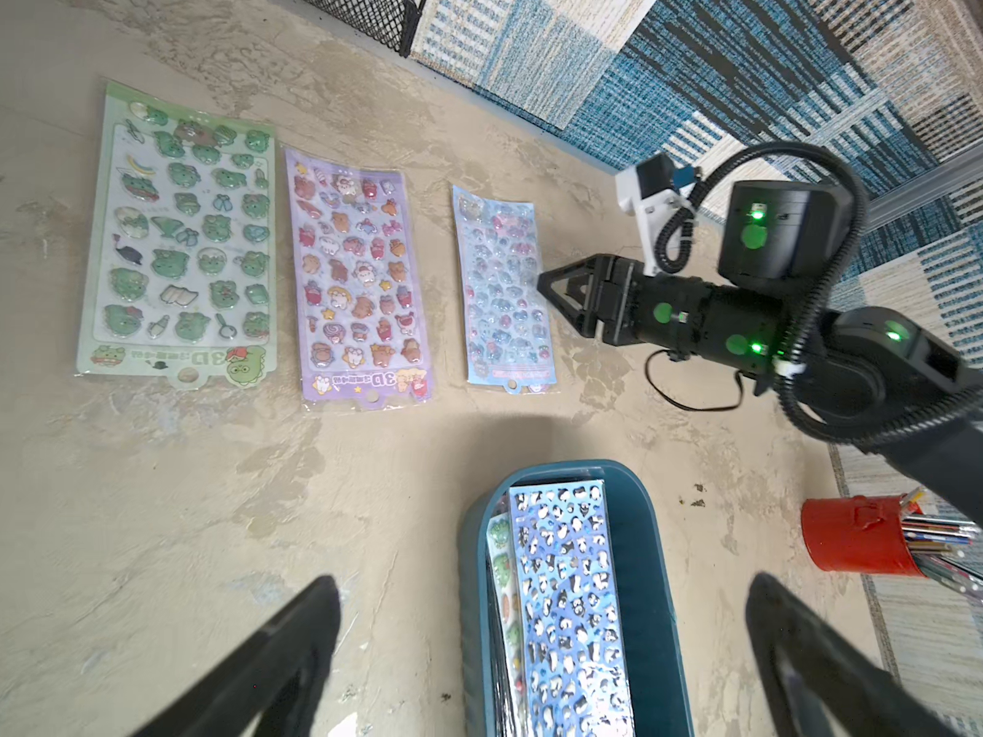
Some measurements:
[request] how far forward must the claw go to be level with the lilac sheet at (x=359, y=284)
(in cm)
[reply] 25.7 cm
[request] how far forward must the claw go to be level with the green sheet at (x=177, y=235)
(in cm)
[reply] 21.5 cm
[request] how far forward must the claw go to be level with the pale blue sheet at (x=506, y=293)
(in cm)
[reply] 32.4 cm
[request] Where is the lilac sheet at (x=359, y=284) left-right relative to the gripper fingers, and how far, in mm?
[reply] 149 mm left
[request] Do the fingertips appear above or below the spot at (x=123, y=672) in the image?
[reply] above
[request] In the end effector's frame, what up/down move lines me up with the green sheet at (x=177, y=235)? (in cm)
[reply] 3.2 cm up
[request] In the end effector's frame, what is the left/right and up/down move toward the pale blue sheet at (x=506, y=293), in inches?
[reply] 1.5 in left, 1.7 in down
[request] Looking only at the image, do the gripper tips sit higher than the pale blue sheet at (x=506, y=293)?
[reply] no
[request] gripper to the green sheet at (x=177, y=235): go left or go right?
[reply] left
